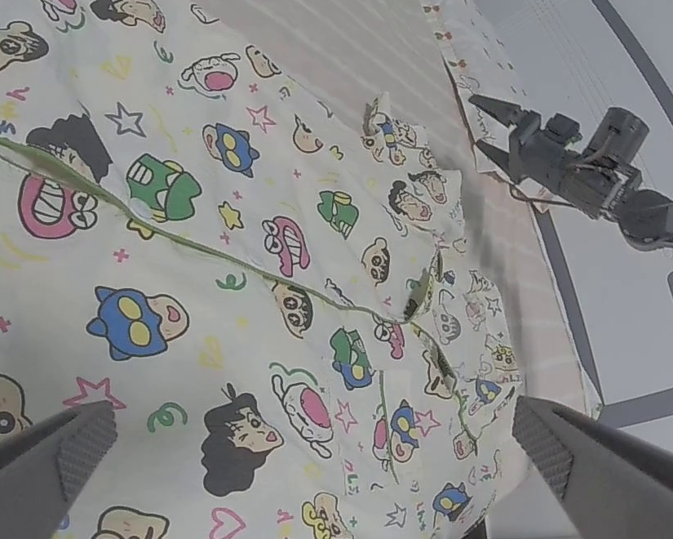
Input: How far back from the lens is the surface at x=533, y=287 in mm? Leave out the unit.
Output: 809
Input: From where this photo was taken, how far away is the surface at x=240, y=139 in mm? Leave out the unit.
Output: 317
Input: Work out how far the surface at x=483, y=430 is from the surface at x=533, y=287. Use mm. Leave out the unit.
Output: 439
Input: Along the viewing direction, how far away is the surface at x=483, y=430 in mm? Leave out the unit.
Output: 459
Input: Depth to the surface at x=624, y=294, please. Use mm. Leave out the unit.
Output: 906
Input: In this image, is the surface at x=474, y=370 over 1000 mm away from the camera? True or false?
Output: False.
Input: How far is the surface at x=338, y=429 to the surface at x=240, y=139 in mm? Leave out the unit.
Output: 230
Input: From the camera's viewpoint, is the surface at x=475, y=336 closer in than the surface at x=338, y=429? True or false?
Output: False.
